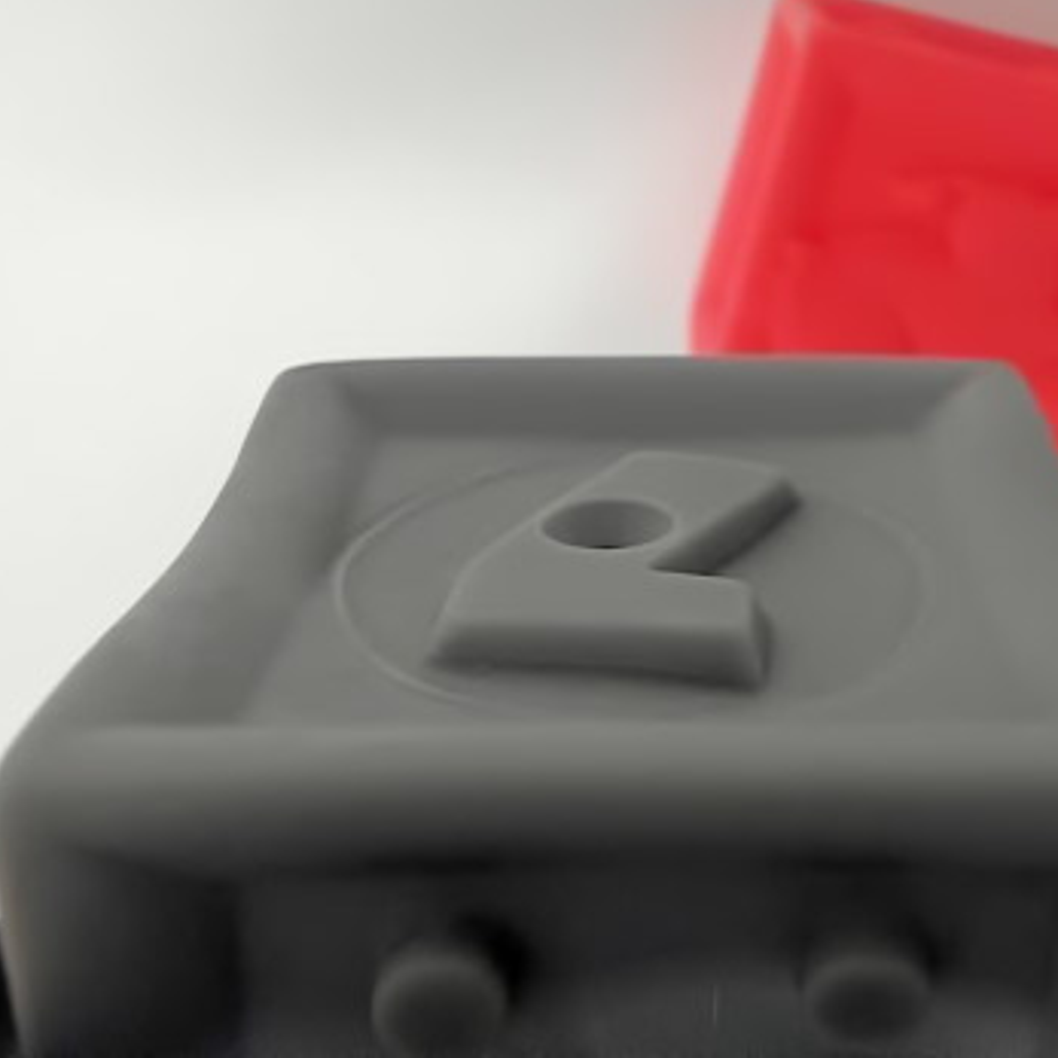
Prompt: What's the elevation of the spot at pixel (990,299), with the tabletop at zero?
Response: It's 52 millimetres up.

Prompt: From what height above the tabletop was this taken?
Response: It's 228 millimetres up.

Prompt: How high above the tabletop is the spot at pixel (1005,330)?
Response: Its height is 52 millimetres.

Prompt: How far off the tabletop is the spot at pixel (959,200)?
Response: Its height is 52 millimetres.

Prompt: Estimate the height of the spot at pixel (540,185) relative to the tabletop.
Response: Its height is 0 millimetres.

